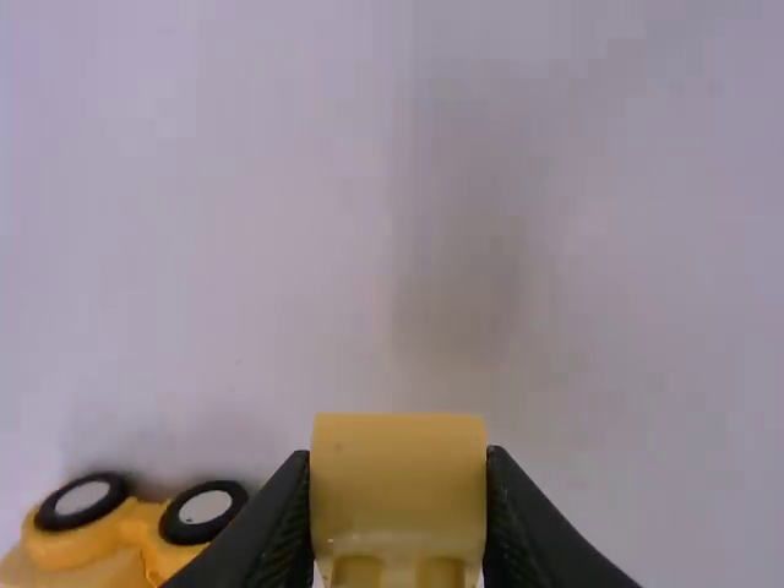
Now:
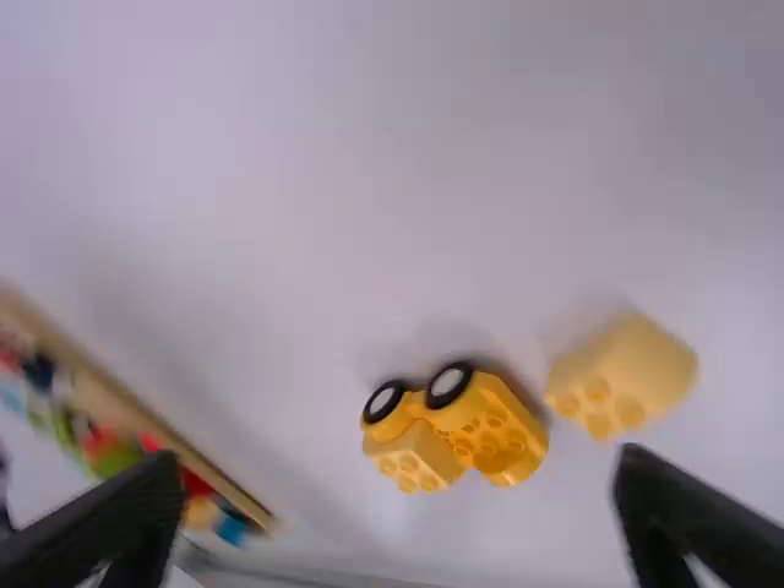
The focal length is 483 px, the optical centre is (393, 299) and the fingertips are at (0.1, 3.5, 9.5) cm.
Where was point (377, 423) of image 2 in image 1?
[57, 534]
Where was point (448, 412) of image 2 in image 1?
[185, 554]
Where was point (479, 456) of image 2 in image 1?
out of view
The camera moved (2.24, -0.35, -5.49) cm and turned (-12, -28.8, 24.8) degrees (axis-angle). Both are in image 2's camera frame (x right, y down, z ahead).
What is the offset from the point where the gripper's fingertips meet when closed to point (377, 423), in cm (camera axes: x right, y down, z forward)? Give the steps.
Match in image 1: (57, 534)
Lens distortion: small
Corrected for the turn = (57, 534) rotated by (12, 28.8, -24.8) degrees = (427, 444)
Disparity in x = 427 - 377 = 50 px
Pixels from centre = 427 - 393 = 34 px
Depth = (focal length · move right - pixels from centre · move ahead) / disparity = (483 · 2.24 - 34 · (-5.49)) / 50 = (1081.92 - (-186.66)) / 50 = 1268.58 / 50 = 25.4 cm
Right of the camera = (x - centre x) · depth / focal length = (377 - 393) · 25.4 / 483 = -0.8 cm
Down from the camera = (y - centre y) · depth / focal length = (423 - 299) · 25.4 / 483 = 6.5 cm
From the fingertips = (right, down, depth) - fingertips = (-0.8, 6.5, 25.4) - (0.1, 3.5, 9.5) = (-0.9, 3.0, 15.9) cm
Between the fingers? no
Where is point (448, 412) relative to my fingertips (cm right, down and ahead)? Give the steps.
Match in image 1: (185, 554)
Lens distortion: small
Corrected for the turn = (185, 554) rotated by (12, 28.8, -24.8) degrees = (529, 437)
Disparity in x = 529 - 448 = 81 px
Pixels from centre = 529 - 393 = 136 px
Depth = (focal length · move right - pixels from centre · move ahead) / disparity = (483 · 2.24 - 136 · (-5.49)) / 81 = (1081.92 - (-746.64)) / 81 = 1828.56 / 81 = 22.6 cm
Right of the camera = (x - centre x) · depth / focal length = (448 - 393) · 22.6 / 483 = 2.6 cm
Down from the camera = (y - centre y) · depth / focal length = (412 - 299) · 22.6 / 483 = 5.3 cm
From the fingertips = (right, down, depth) - fingertips = (2.6, 5.3, 22.6) - (0.1, 3.5, 9.5) = (2.5, 1.8, 13.1) cm
Between the fingers? no
